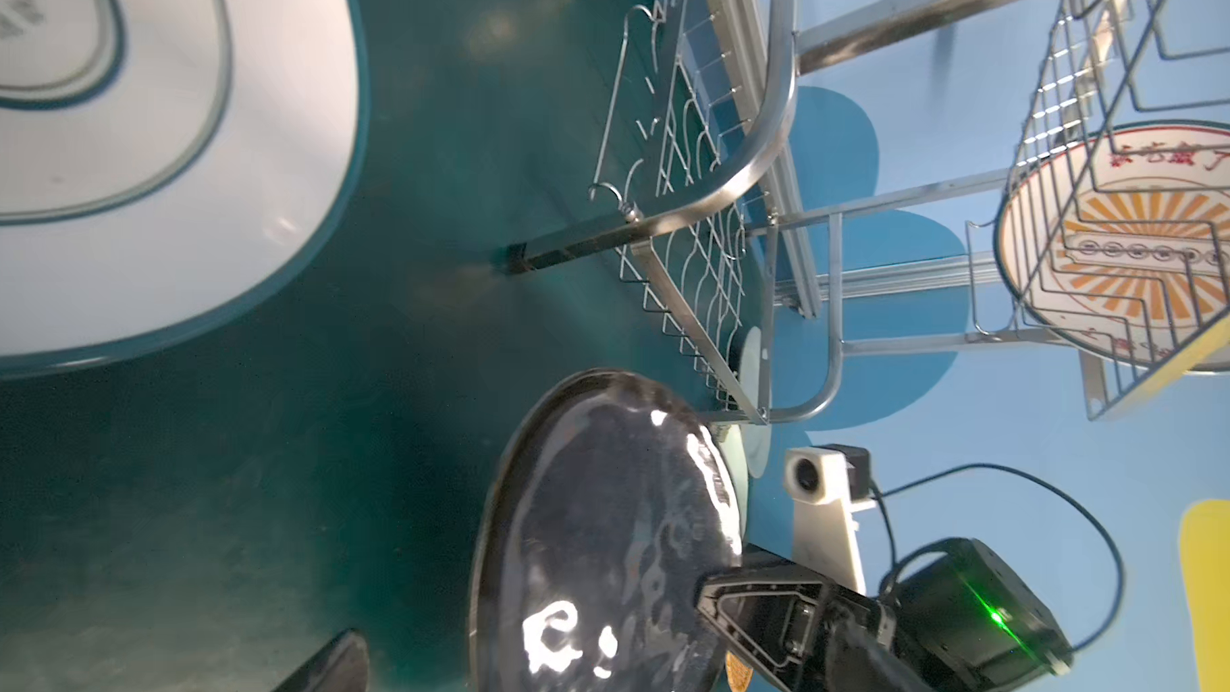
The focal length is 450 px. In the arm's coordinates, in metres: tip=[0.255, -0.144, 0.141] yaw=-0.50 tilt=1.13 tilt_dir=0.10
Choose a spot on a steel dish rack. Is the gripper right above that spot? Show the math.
Steel dish rack: at (686, 216)
Where the gripper would land: (282, 544)
Offset right in the image: about 0.108 m
Offset up in the image: about 0.125 m
Image right, in the arm's axes = (cos(yaw), sin(yaw)) = (cos(-0.50), sin(-0.50)) = (0.878, -0.479)
Image up, in the arm's axes = (-sin(yaw), cos(yaw)) = (0.479, 0.878)
Move = offset right * image right + offset up * image up = 0.108 * (0.878, -0.479) + 0.125 * (0.479, 0.878) = (0.155, 0.058) m
New position = tip + move = (0.255, -0.144) + (0.155, 0.058) = (0.410, -0.086) m
Length of the move = sqrt(0.155^2 + 0.058^2) = 0.165 m
Lined up (within 0.02 m)? 0.165 >= 0.02, so no
